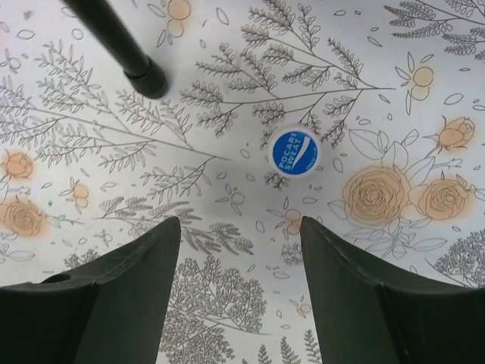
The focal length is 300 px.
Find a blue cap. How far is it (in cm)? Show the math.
Position in the image: (293, 145)
Edge pixels: (292, 127), (296, 177)
Size in the image = √((296 - 292)² + (177 - 127)²) = 50 px
True size ≈ 2.8 cm
Distance = focal length · true size / size in the image = 300 · 2.8 / 50 = 16.8 cm
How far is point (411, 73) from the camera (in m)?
0.161
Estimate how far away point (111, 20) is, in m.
0.113
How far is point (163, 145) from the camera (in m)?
0.185
